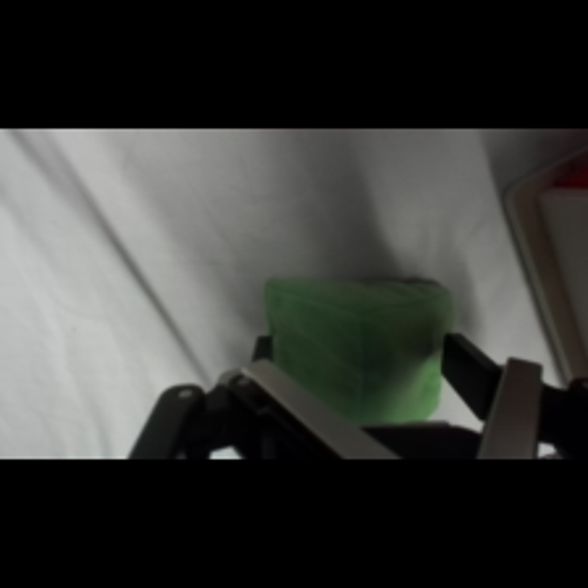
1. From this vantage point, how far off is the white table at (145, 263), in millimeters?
172 mm
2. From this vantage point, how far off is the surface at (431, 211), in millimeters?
159 mm
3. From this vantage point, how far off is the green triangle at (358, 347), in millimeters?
135 mm
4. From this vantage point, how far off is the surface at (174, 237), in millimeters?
167 mm
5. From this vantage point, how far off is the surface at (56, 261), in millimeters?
173 mm
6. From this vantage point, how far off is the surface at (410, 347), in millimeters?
143 mm
